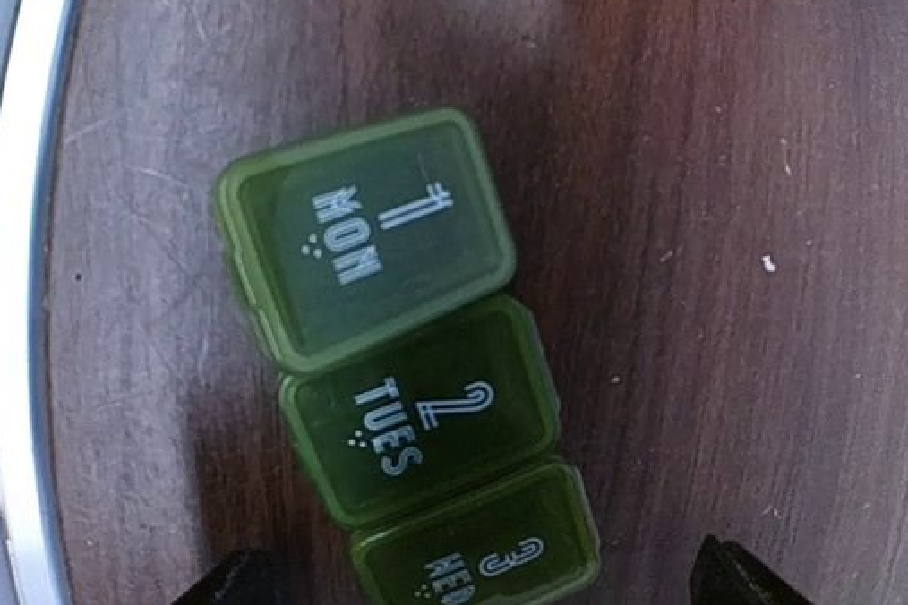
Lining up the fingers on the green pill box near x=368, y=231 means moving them 16 mm left and 59 mm up.
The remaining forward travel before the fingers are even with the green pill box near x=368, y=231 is 9 mm.
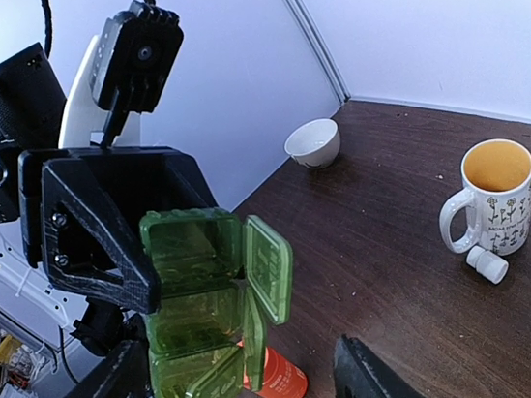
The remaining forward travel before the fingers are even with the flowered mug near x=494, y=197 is 170 mm.
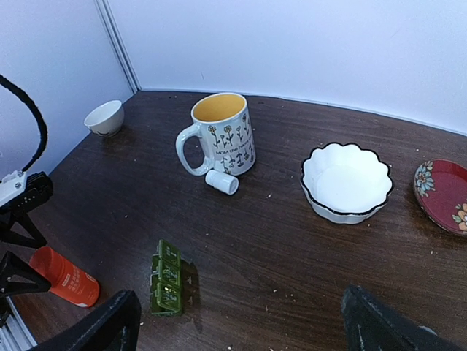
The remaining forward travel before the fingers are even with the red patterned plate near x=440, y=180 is 235 mm.
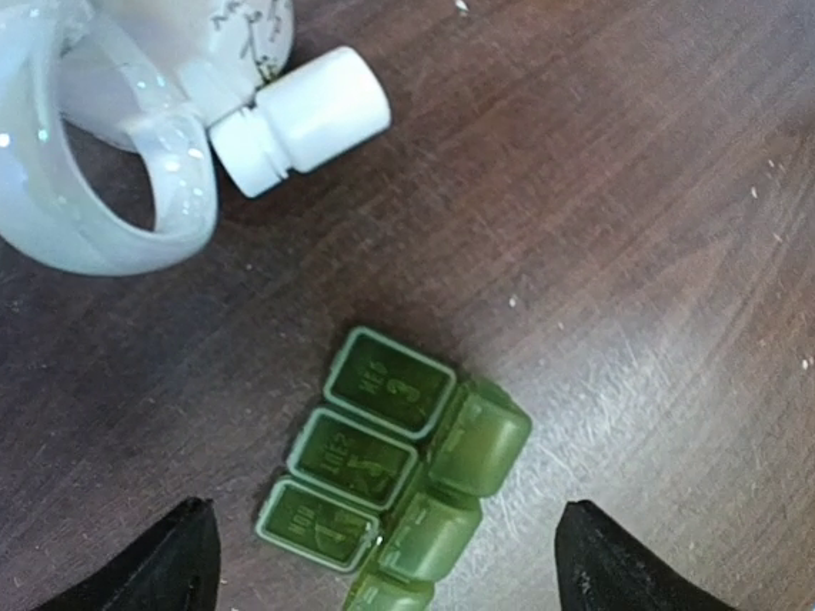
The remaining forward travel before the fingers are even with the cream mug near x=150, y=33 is 31 mm.
